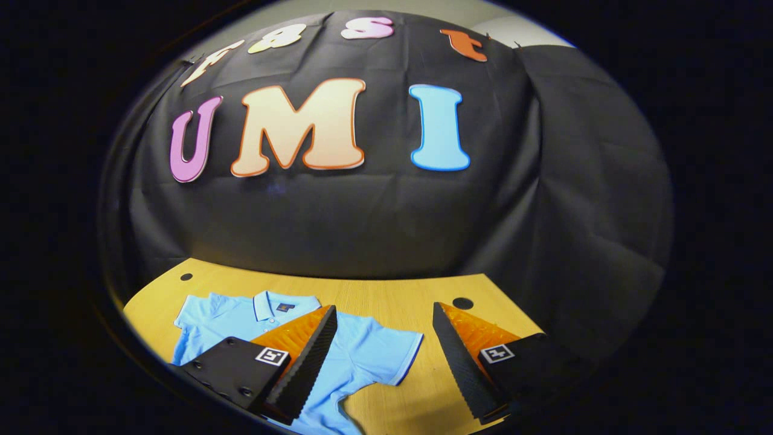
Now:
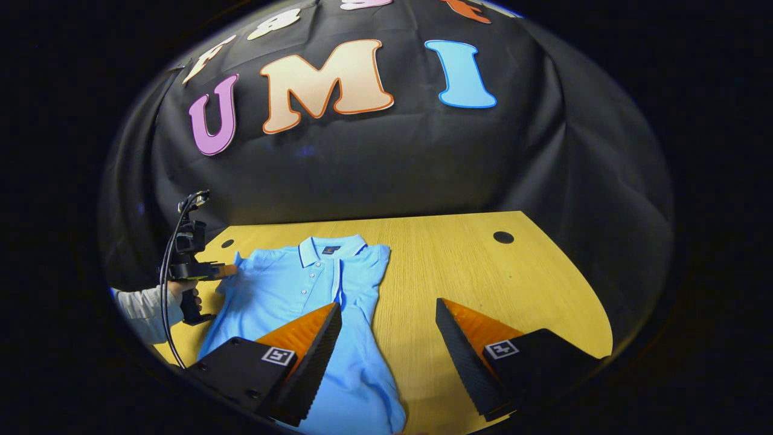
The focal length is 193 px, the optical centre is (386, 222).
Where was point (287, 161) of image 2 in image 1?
[251, 207]
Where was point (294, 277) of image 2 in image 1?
[248, 329]
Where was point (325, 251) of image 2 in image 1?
[279, 308]
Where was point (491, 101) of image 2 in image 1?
[464, 162]
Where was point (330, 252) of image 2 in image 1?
[284, 310]
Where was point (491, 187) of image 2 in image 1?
[453, 252]
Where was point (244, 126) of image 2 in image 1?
[215, 160]
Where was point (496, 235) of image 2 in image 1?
[456, 302]
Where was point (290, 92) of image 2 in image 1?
[263, 131]
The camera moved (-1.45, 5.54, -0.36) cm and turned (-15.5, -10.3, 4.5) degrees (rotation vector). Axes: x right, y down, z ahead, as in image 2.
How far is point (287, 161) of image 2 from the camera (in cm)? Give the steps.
In image 1: (251, 207)
Lens distortion: too large to triangulate
Estimated depth ≈ 46.7 cm
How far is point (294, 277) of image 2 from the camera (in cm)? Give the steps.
In image 1: (248, 329)
Lens distortion: too large to triangulate
Estimated depth ≈ 36.5 cm
